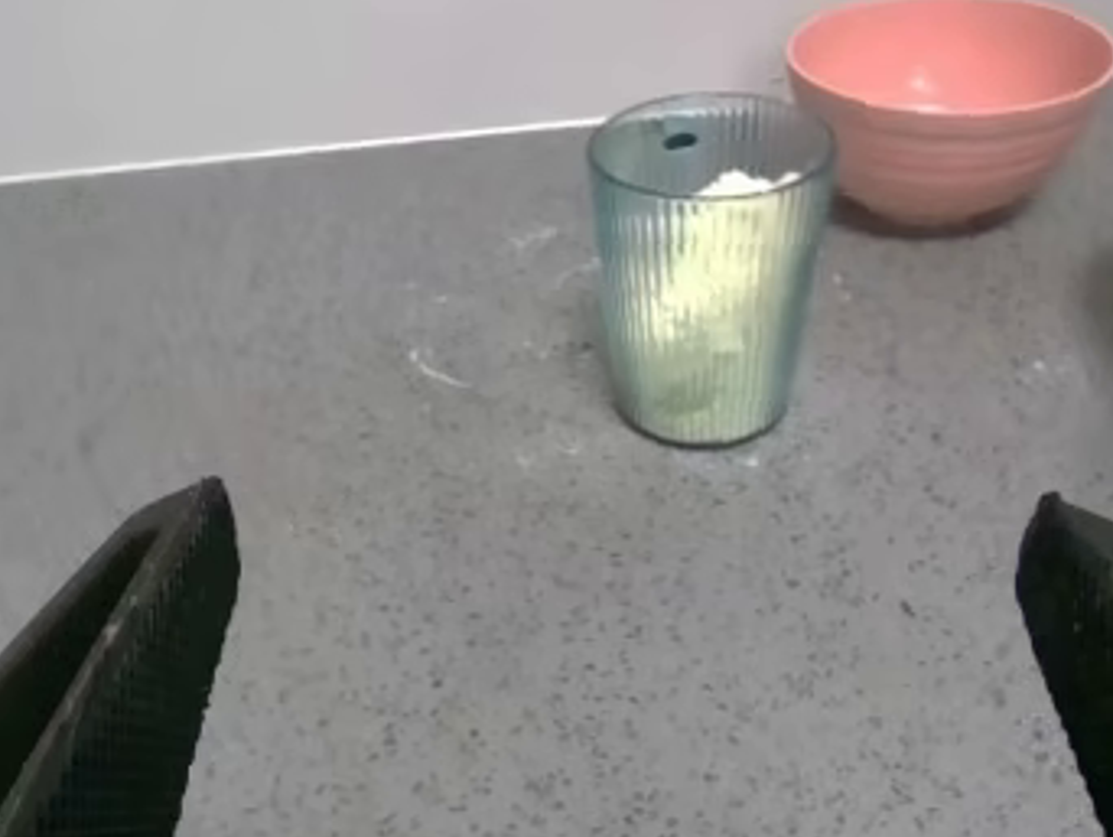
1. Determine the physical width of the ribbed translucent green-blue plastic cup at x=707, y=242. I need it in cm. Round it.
I'd say 7 centimeters.
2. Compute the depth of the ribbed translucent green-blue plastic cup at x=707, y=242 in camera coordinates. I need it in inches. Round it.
I'd estimate 14 inches.
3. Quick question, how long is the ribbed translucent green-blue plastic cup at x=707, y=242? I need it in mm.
128 millimeters end to end.
